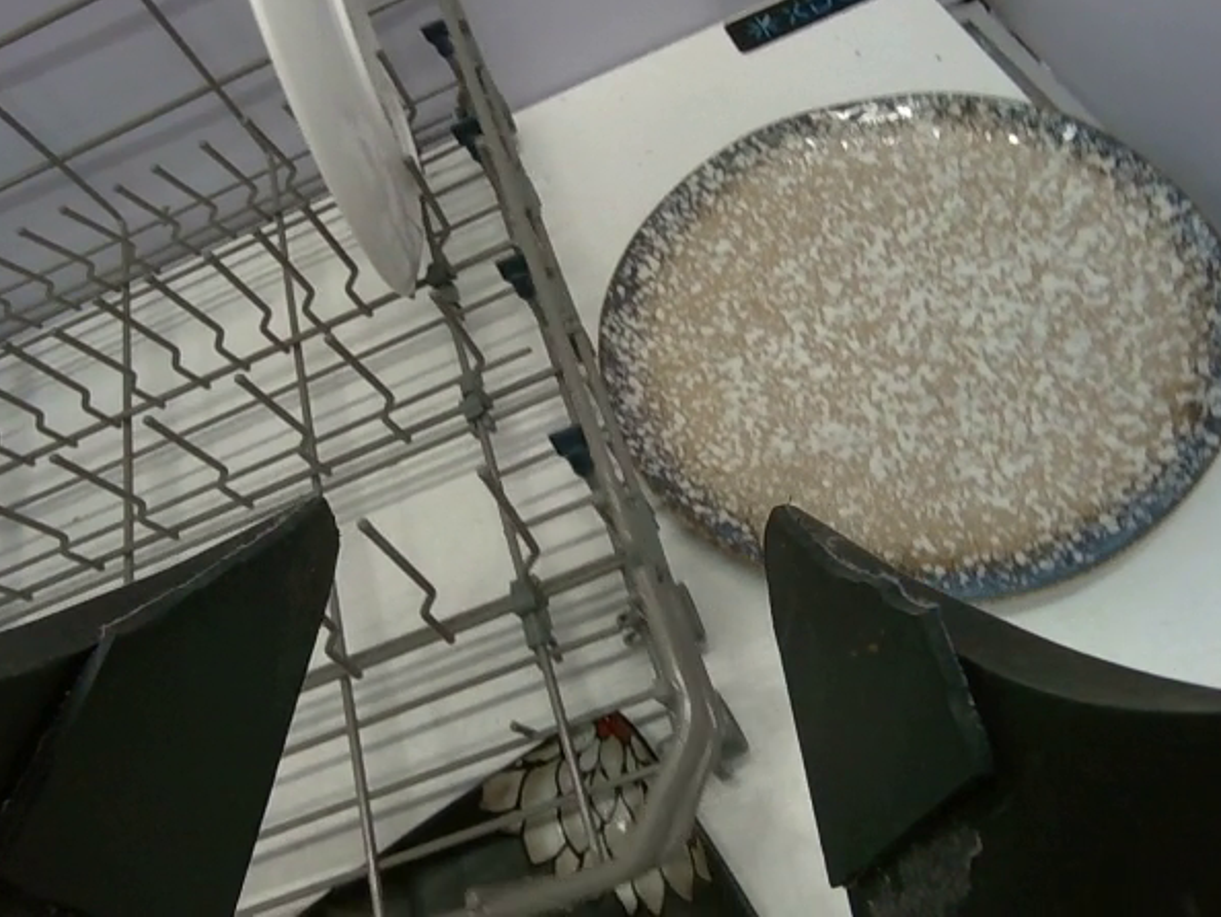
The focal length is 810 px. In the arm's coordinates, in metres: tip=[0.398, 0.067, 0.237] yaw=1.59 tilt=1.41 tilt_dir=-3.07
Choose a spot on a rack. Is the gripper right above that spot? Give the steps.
Rack: pixel (173, 350)
Going straight down, the gripper lands at: (631, 620)
Error right in the picture ~ -0.309 m
Error up in the picture ~ 0.224 m
Picture right, in the arm's axes = (cos(yaw), sin(yaw)) = (cos(1.59), sin(1.59)) = (-0.019, 1.000)
Picture up, in the arm's axes = (-sin(yaw), cos(yaw)) = (-1.000, -0.019)
Move = error right * picture right + error up * picture up = -0.309 * (-0.019, 1.000) + 0.224 * (-1.000, -0.019) = (-0.218, -0.313) m
Goal = tip + move = (0.398, 0.067) + (-0.218, -0.313) = (0.180, -0.246) m
Distance to move = sqrt((-0.218)**2 + (-0.313)**2) = 0.381 m
Lined up (within 0.02 m)? 0.381 >= 0.02, so no
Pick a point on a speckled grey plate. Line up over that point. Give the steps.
Speckled grey plate: pixel (932, 181)
Going straight down, the gripper lands at: (631, 620)
Error right in the picture ~ 0.132 m
Error up in the picture ~ 0.260 m
Picture right, in the arm's axes = (cos(yaw), sin(yaw)) = (cos(1.59), sin(1.59)) = (-0.019, 1.000)
Picture up, in the arm's axes = (-sin(yaw), cos(yaw)) = (-1.000, -0.019)
Move = error right * picture right + error up * picture up = 0.132 * (-0.019, 1.000) + 0.260 * (-1.000, -0.019) = (-0.263, 0.127) m
Goal = tip + move = (0.398, 0.067) + (-0.263, 0.127) = (0.135, 0.194) m
Distance to move = sqrt((-0.263)**2 + 0.127**2) = 0.292 m
Lined up to begin with (within 0.02 m)? 0.292 >= 0.02, so no
